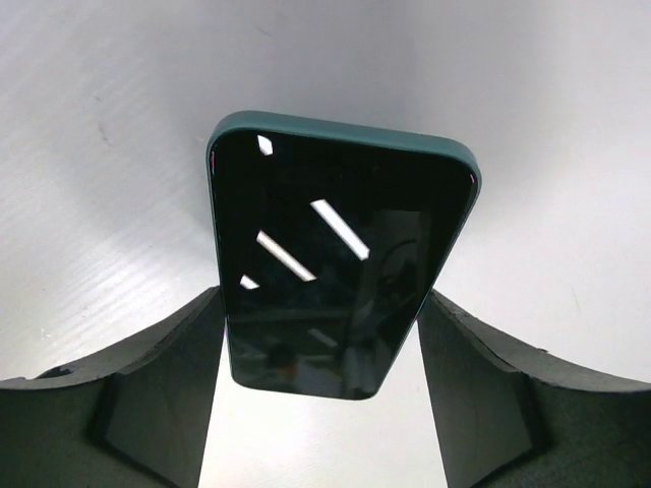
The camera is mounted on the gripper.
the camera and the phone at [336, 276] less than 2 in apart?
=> No
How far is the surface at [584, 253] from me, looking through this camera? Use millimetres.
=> About 178 mm
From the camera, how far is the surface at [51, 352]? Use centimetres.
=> About 18.4 cm
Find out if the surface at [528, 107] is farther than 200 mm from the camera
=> No
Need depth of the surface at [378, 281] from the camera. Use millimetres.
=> About 128 mm
